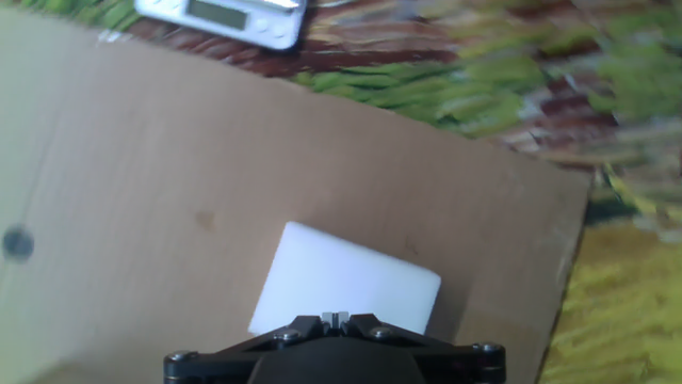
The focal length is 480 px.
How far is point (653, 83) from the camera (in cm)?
33.1
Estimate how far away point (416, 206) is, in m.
0.321
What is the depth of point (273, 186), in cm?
31.9
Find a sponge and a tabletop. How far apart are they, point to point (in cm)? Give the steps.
Sponge: pixel (346, 278), depth: about 28.6 cm
Tabletop: pixel (160, 182), depth: about 31.7 cm
Offset across the image: about 13.5 cm
Depth offset = 31.7 - 28.6 = 3.1 cm
Total distance = sqrt(offset across the image^2 + depth offset^2) = sqrt(13.5^2 + 3.1^2) = 13.9 cm
